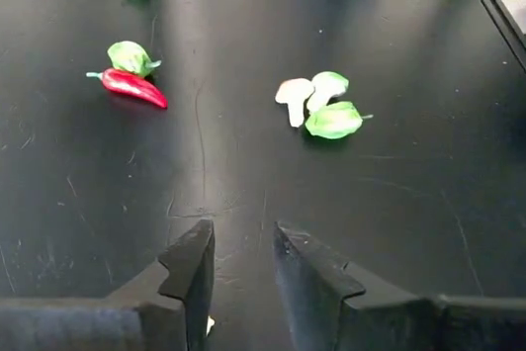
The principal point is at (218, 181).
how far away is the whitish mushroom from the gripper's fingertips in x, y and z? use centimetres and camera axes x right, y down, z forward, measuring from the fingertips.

(4.7, -8.0, 12.3)

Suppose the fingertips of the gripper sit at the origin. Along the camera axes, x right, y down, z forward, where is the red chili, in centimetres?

(-7.2, -8.7, 12.7)

